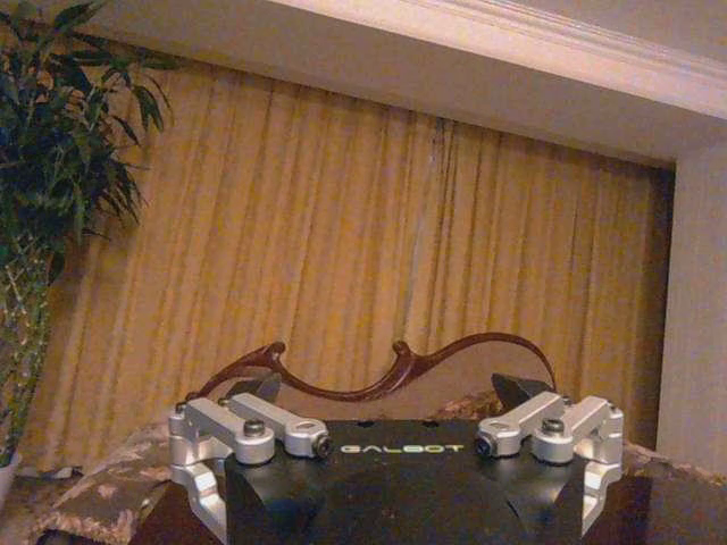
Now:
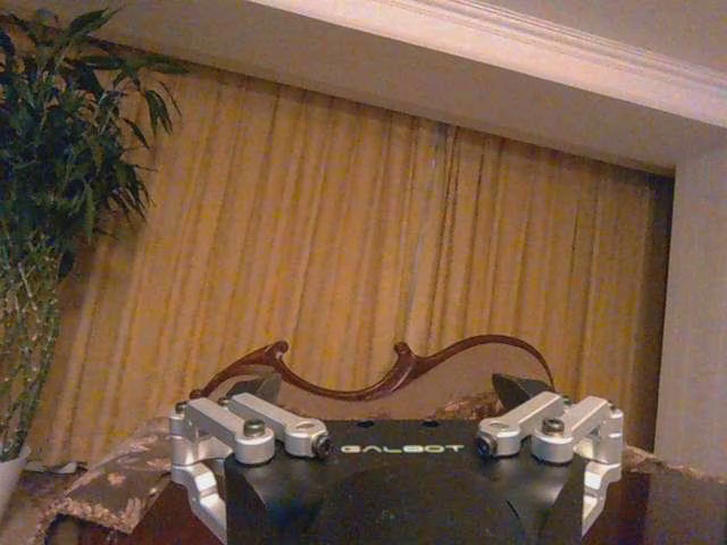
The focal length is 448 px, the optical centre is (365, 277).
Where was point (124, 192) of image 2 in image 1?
[115, 191]
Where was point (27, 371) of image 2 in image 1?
[18, 377]
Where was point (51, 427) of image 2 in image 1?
[45, 432]
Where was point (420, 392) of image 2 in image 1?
[420, 392]
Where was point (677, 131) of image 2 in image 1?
[678, 123]
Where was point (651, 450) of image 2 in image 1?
[654, 449]
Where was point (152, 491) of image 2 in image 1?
[145, 502]
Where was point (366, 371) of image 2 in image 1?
[365, 371]
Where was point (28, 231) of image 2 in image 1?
[16, 232]
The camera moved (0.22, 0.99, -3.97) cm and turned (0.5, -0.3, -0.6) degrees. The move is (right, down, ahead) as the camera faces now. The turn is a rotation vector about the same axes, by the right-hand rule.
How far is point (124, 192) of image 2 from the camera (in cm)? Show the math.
In image 1: (115, 191)
Lens distortion: small
Without the rotation = (115, 191) rotated by (-0.5, 0.3, 0.6) degrees = (119, 193)
Shift in x = 119 - 124 = -5 px, too small to triangulate
Estimated depth ≈ 204.1 cm
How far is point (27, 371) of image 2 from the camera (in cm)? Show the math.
In image 1: (18, 377)
Lens distortion: small
Without the rotation = (18, 377) rotated by (-0.5, 0.3, 0.6) degrees = (20, 377)
Shift in x = 20 - 27 = -7 px, too small to triangulate
Estimated depth ≈ 174.9 cm
